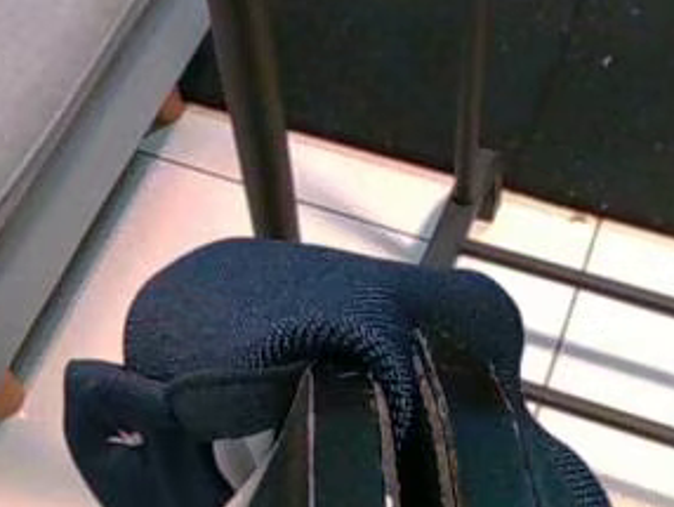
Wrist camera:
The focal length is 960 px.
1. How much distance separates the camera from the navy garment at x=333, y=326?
10 cm or so.
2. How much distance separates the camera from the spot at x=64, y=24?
65 cm or so.
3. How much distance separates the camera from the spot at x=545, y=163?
98 cm or so.
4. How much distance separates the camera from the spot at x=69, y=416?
13 cm or so.
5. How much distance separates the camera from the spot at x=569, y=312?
88 cm or so.
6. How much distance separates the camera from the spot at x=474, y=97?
71 cm or so.
